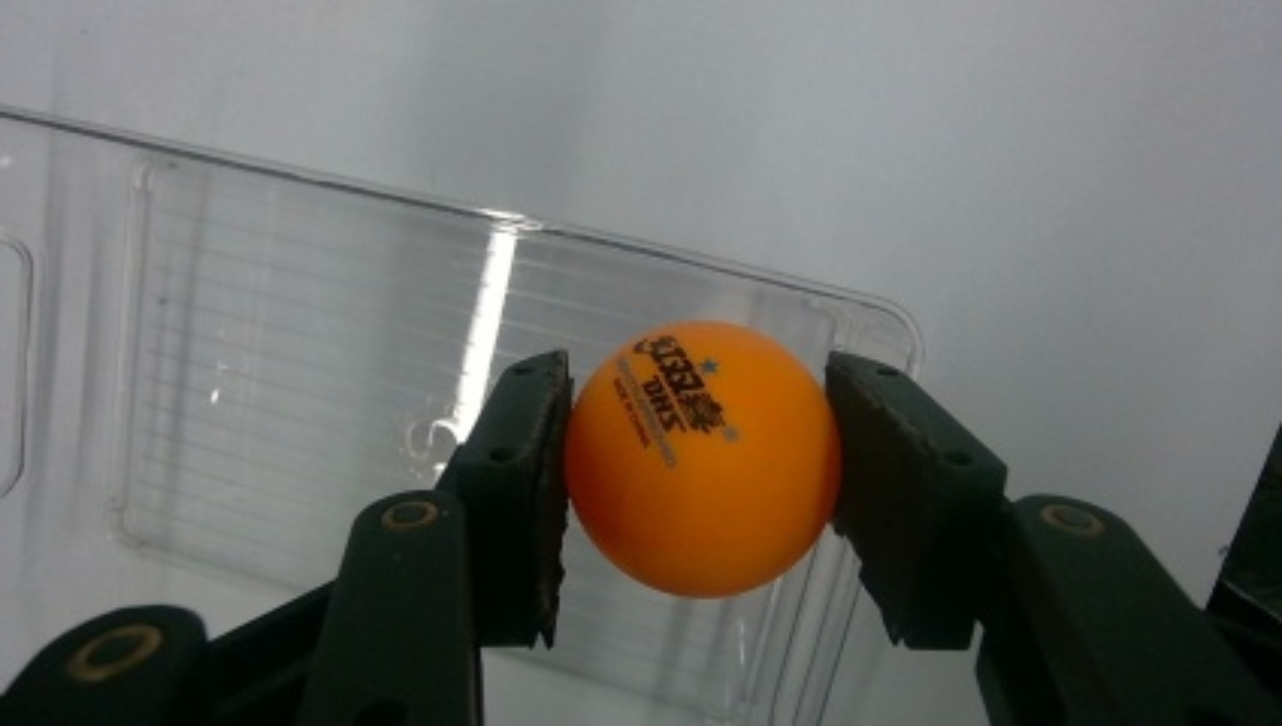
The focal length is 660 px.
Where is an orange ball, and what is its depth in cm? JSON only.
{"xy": [699, 437], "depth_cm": 7.4}
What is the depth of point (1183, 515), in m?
0.199
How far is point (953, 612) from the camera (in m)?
0.069
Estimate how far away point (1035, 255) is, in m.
0.194
